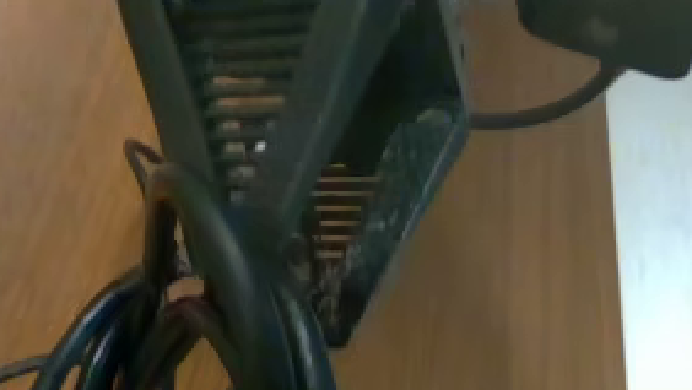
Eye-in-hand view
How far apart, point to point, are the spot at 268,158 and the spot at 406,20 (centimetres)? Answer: About 6.8 cm apart.
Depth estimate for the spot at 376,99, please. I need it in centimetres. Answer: It's roughly 22.1 cm from the lens.
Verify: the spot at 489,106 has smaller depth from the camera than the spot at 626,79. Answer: yes
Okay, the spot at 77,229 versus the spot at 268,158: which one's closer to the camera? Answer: That would be the spot at 268,158.
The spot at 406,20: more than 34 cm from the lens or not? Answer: no
